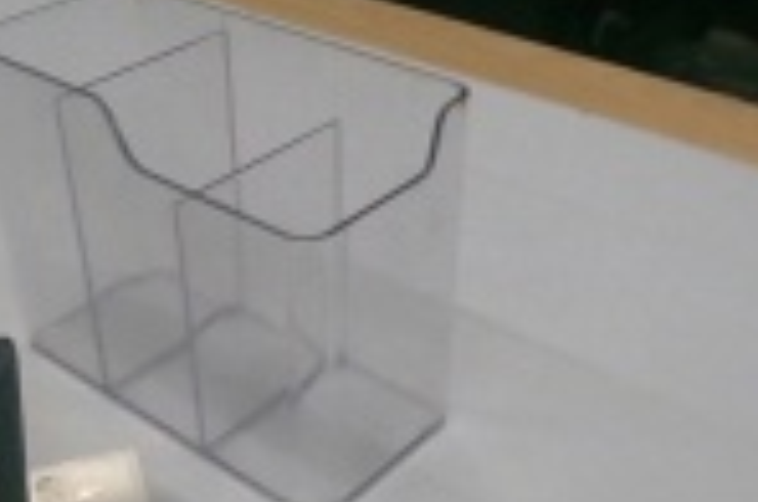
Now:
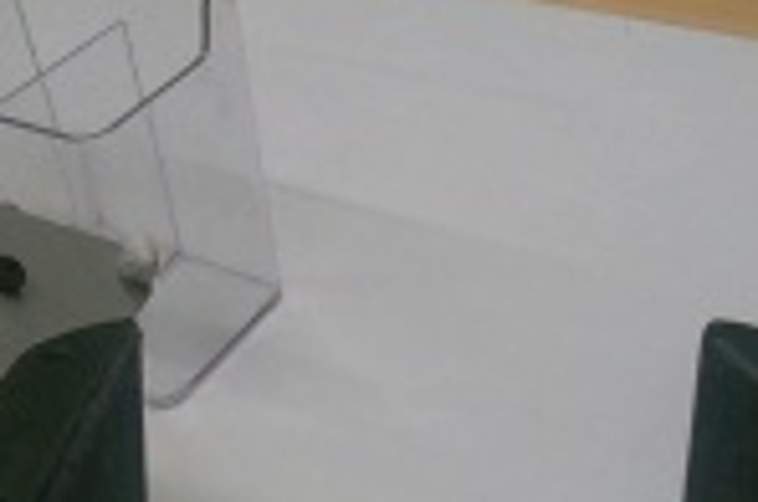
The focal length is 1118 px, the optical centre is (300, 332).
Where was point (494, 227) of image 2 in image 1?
[671, 385]
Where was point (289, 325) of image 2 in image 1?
[450, 454]
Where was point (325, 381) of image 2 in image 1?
out of view
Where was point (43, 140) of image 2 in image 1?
[258, 234]
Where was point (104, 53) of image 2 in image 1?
[316, 151]
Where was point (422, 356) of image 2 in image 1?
out of view
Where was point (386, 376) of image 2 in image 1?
out of view
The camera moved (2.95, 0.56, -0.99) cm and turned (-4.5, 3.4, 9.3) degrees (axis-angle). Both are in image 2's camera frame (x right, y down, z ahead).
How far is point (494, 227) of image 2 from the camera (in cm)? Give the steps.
Same point in image 1: (671, 385)
Lens distortion: small
Corrected for the turn = (671, 385) rotated by (4.5, -3.4, -9.3) degrees = (596, 243)
Disparity in x = 596 − 494 = 102 px
Pixels from centre = 596 − 300 = 296 px
Depth = (focal length × move right − pixels from centre × move ahead) ÷ disparity = (1118 × 2.95 − 296 × (-0.99)) ÷ 102 = (3298.1 − (-293.04)) ÷ 102 = 3591.14 ÷ 102 = 35.2 cm
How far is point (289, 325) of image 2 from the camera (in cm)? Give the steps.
Same point in image 1: (450, 454)
Lens distortion: small
Corrected for the turn = (450, 454) rotated by (4.5, -3.4, -9.3) degrees = (393, 345)
Disparity in x = 393 − 289 = 104 px
Pixels from centre = 393 − 300 = 93 px
Depth = (focal length × move right − pixels from centre × move ahead) ÷ disparity = (1118 × 2.95 − 93 × (-0.99)) ÷ 104 = (3298.1 − (-92.07)) ÷ 104 = 3390.17 ÷ 104 = 32.6 cm
